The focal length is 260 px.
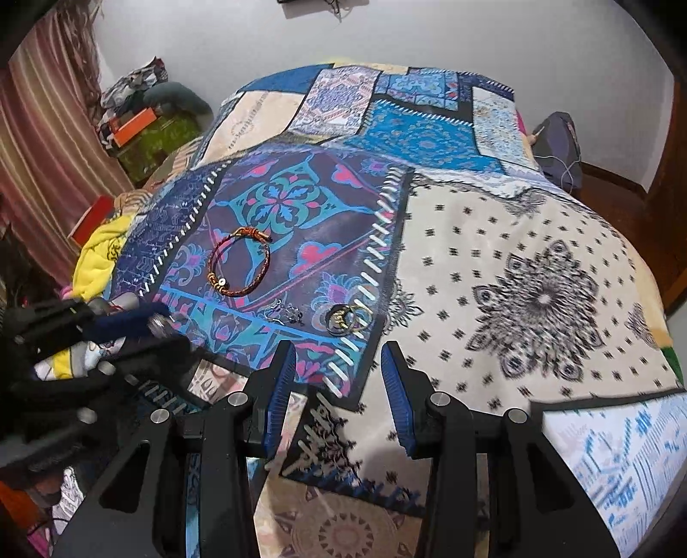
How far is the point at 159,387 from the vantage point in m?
0.153

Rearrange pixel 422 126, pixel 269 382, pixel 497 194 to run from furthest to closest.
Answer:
pixel 422 126, pixel 497 194, pixel 269 382

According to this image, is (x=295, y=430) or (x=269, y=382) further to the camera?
(x=295, y=430)

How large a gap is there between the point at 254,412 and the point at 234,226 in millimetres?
194

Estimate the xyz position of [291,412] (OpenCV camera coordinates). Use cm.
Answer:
(-2.4, 7.2, 13.5)

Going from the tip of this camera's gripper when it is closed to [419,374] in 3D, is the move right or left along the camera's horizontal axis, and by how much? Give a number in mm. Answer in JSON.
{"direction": "right", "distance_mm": 30}

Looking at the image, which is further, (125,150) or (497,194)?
(125,150)

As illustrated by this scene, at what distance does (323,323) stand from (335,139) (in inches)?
11.52

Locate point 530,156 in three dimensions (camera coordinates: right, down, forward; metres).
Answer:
(0.406, -0.265, 0.389)

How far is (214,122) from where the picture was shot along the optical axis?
528mm

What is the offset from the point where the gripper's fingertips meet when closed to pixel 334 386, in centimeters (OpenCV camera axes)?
(-0.1, 2.2, 1.4)

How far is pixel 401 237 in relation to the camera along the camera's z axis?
0.612ft

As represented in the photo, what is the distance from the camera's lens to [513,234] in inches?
6.38

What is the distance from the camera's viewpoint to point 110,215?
2.550 feet

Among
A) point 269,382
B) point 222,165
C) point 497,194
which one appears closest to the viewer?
point 269,382

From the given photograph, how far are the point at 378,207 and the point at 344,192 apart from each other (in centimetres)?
3.5

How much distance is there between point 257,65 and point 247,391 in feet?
5.313

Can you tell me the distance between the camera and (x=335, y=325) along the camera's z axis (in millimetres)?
172

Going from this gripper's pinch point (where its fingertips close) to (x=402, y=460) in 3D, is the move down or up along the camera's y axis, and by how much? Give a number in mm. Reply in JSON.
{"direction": "down", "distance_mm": 50}

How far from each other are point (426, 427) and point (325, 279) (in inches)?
5.29

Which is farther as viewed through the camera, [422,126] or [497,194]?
[422,126]

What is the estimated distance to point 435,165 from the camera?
1.113 ft

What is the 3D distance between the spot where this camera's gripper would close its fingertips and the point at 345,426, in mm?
43

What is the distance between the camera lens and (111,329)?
0.110 m

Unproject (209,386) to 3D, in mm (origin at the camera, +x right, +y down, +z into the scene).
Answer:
(-83, 68, 153)

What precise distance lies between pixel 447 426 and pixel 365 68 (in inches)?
29.69

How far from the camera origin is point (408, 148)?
39.3cm
